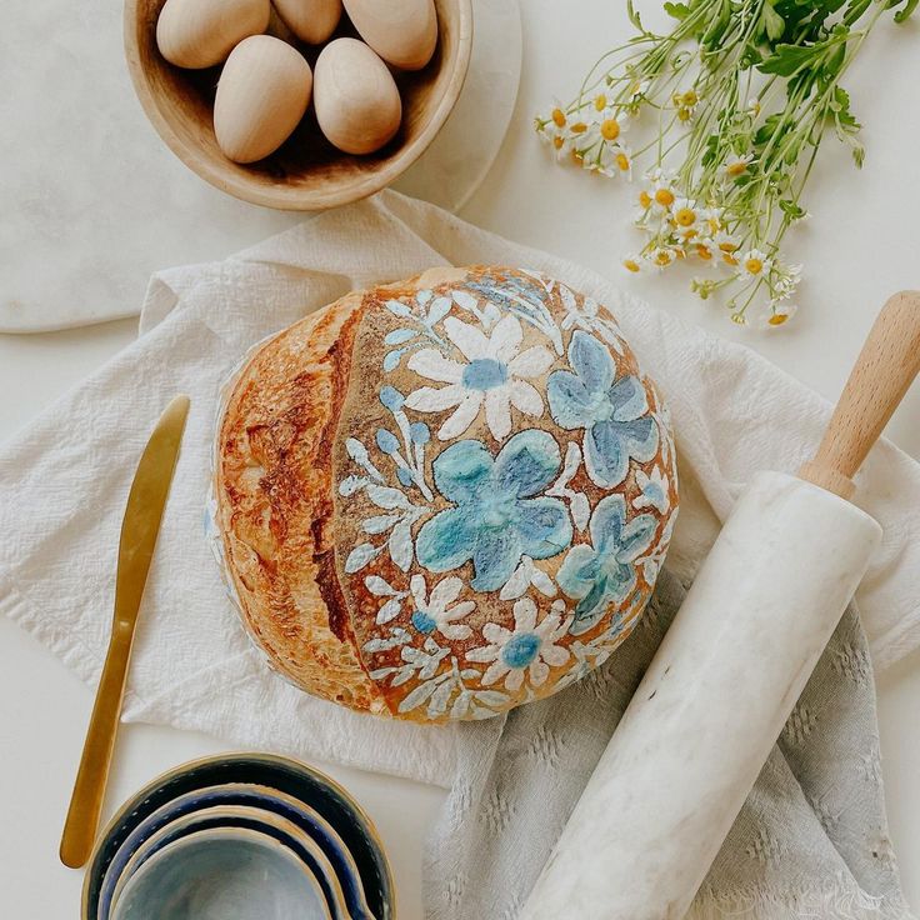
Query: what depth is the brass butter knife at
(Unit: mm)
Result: Measured from the camera, the brass butter knife is 717mm away.
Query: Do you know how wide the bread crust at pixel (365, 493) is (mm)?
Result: The bread crust at pixel (365, 493) measures 189mm across.
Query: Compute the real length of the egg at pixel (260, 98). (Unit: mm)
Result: In the real world, the longest dimension of the egg at pixel (260, 98) is about 55mm.
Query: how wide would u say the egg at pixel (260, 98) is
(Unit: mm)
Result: For the egg at pixel (260, 98), the width is 38mm.
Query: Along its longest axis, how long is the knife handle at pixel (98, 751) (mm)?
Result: At full length, the knife handle at pixel (98, 751) measures close to 116mm.
